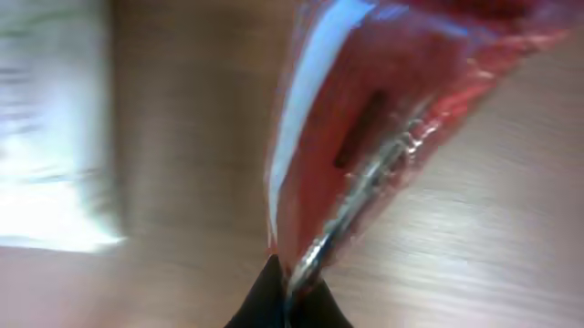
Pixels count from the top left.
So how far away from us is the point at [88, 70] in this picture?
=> 142 millimetres
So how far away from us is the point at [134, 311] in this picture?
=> 214 millimetres
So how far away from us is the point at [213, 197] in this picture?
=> 170 millimetres
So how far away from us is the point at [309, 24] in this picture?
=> 126 millimetres
